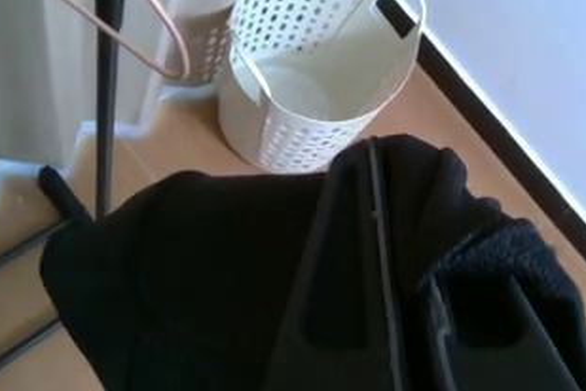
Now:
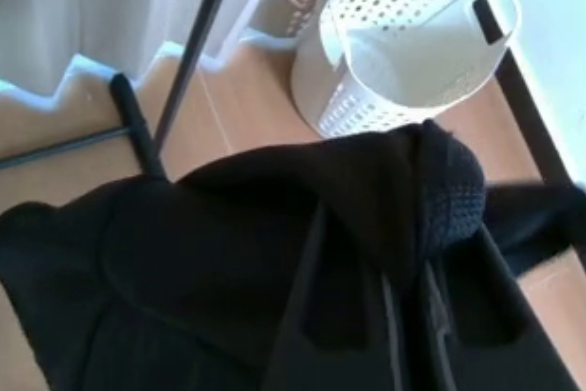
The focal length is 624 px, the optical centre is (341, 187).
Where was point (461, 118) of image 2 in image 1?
[398, 115]
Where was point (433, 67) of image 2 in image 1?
[356, 73]
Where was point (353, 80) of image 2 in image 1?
[278, 110]
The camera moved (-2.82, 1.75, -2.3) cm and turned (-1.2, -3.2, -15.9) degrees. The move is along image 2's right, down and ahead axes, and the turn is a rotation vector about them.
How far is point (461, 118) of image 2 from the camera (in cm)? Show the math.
Same point in image 1: (398, 115)
Lens distortion: small
Without the rotation = (398, 115) rotated by (1.2, 3.2, 15.9) degrees = (453, 125)
Parallax in x = 453 - 461 = -8 px, too small to triangulate
Depth ~ 170.2 cm
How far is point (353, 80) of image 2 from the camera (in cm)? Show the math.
Same point in image 1: (278, 110)
Lens distortion: small
Without the rotation = (278, 110) rotated by (1.2, 3.2, 15.9) degrees = (338, 88)
Parallax in x = 338 - 353 = -15 px
Pixels from centre = 338 - 341 = -3 px
Depth = (focal length * move right - pixels from centre * move ahead) / parallax = (624 * (-2.82) - (-3) * (-2.3)) / (-15) = (-1759.68 - 6.9) / (-15) = -1766.58 / (-15) = 117.8 cm
